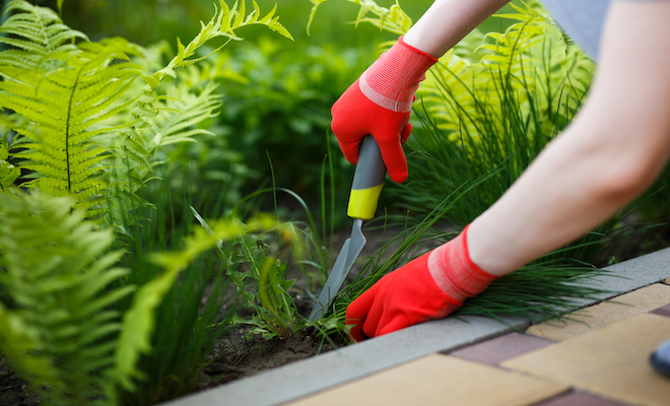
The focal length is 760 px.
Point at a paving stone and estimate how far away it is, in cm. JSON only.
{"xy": [500, 348], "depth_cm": 74.7}
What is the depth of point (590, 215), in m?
0.644
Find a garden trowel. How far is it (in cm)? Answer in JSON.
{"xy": [358, 213], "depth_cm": 89.6}
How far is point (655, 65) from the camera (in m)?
0.594
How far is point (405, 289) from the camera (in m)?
0.801
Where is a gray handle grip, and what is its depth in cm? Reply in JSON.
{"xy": [366, 181], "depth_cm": 90.4}
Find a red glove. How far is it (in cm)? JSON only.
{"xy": [418, 291], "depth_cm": 79.4}
